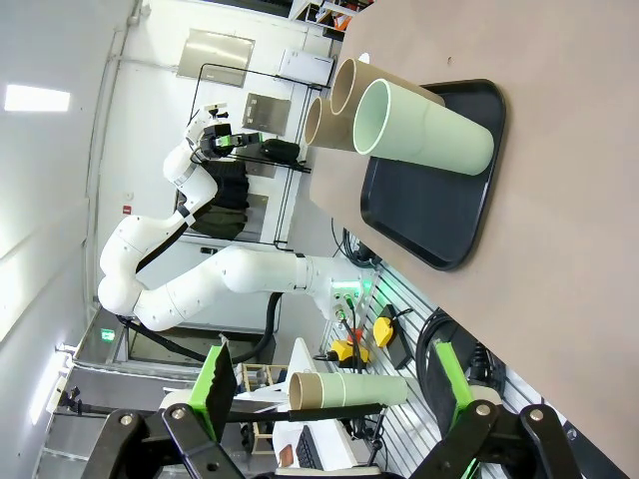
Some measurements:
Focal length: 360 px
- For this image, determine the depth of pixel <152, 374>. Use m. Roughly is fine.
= 3.65
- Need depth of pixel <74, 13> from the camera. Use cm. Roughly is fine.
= 223
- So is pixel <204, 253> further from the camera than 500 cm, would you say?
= no
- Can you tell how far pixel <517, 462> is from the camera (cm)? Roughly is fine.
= 8
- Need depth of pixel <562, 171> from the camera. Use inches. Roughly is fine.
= 12
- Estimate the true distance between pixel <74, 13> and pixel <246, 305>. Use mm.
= 3977
